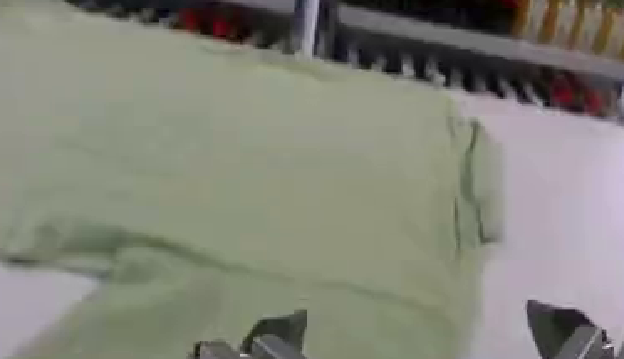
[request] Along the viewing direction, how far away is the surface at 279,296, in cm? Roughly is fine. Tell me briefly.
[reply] The range from the camera to the surface at 279,296 is 33 centimetres.
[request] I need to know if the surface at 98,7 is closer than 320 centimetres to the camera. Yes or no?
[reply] Yes.
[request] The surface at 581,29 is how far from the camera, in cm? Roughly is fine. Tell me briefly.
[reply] The range from the camera to the surface at 581,29 is 132 centimetres.
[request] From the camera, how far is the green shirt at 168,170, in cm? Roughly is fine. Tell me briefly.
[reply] The depth of the green shirt at 168,170 is 44 centimetres.
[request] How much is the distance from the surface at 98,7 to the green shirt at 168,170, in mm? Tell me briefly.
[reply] Going straight from the surface at 98,7 to the green shirt at 168,170 covers 1306 millimetres.
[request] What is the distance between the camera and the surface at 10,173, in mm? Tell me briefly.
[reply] Looking through the camera, the surface at 10,173 is about 414 millimetres away.
